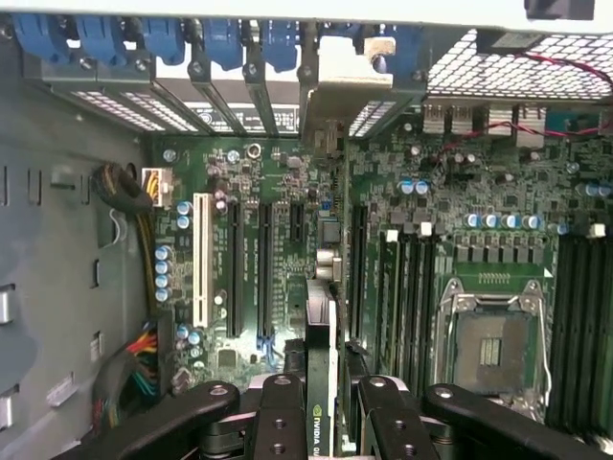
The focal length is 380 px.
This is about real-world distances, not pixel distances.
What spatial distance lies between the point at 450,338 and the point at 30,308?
0.24 metres

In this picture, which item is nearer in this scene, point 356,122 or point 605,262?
point 356,122

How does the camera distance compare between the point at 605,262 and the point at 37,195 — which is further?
the point at 605,262

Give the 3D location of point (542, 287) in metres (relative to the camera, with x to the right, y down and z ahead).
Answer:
(0.164, 0.037, 0.259)

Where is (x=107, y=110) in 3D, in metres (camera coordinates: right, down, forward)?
(-0.096, -0.060, 0.181)

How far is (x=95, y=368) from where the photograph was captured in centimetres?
19.5

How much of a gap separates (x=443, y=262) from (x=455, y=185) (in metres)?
0.05

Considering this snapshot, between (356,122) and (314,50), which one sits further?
(356,122)

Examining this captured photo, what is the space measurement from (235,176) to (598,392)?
29.5 centimetres

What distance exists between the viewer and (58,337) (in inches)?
6.50

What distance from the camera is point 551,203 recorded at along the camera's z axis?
25.5 centimetres

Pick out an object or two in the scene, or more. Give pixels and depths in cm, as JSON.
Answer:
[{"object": "blue slot latches", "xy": [221, 43], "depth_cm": 12.5}, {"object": "CPU socket", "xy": [498, 346], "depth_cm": 26.1}, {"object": "gpu", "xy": [323, 356], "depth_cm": 12.9}]

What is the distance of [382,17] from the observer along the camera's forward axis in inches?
3.87

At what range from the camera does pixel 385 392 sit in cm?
10.1

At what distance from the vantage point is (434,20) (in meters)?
0.10

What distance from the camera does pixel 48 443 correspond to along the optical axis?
0.520ft

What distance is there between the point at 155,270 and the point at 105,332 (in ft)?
0.17

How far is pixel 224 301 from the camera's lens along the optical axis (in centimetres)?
25.2
